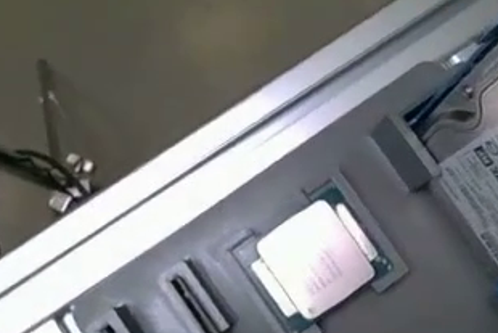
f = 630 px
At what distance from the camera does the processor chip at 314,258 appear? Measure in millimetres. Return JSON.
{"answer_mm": 275}
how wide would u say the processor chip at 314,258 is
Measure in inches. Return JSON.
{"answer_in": 1.5}
